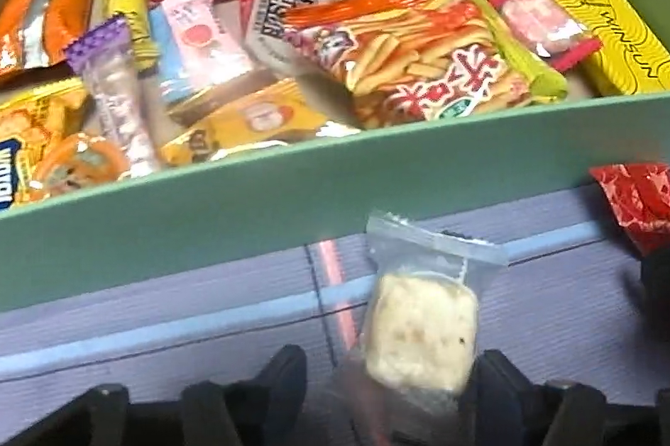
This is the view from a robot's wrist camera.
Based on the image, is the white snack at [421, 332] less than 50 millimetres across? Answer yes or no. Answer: Yes
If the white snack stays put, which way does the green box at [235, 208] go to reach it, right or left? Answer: Right
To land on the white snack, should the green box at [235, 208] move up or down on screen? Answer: Down
